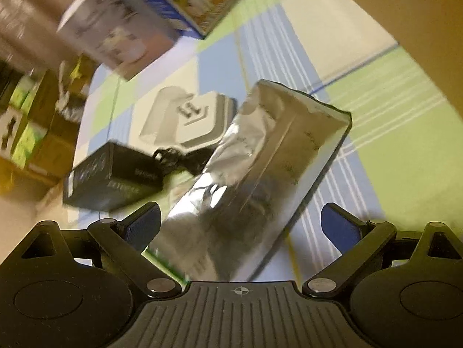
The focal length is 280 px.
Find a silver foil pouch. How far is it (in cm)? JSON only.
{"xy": [256, 177], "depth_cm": 19.3}
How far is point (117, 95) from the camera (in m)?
0.512
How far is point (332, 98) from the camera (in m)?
0.242
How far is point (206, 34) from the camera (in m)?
0.409
